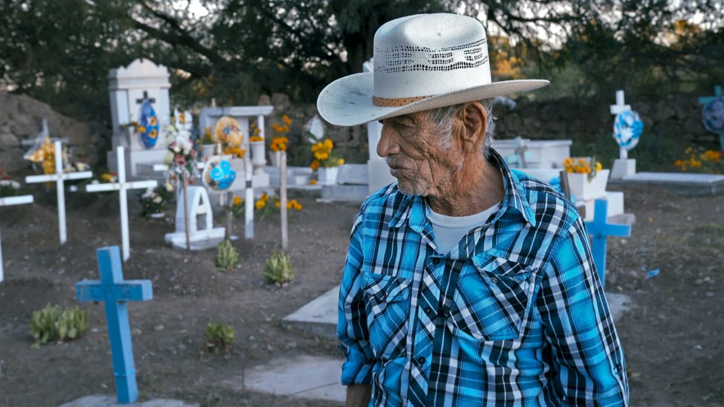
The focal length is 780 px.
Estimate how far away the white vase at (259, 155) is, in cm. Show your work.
Opposite edges: (257, 141), (259, 166)
Real size ~ 37.5 cm
Apparent size = sqrt((259 - 257)**2 + (166 - 141)**2) = 25 px
Depth = focal length * real size / apparent size = 780 * 37.5 / 25 = 1170.0 cm
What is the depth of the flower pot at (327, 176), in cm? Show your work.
Opposite edges: (317, 175), (337, 175)
Real size ~ 30.6 cm
Apparent size = 337 - 317 = 20 px
Depth = focal length * real size / apparent size = 780 * 30.6 / 20 = 1193.4 cm
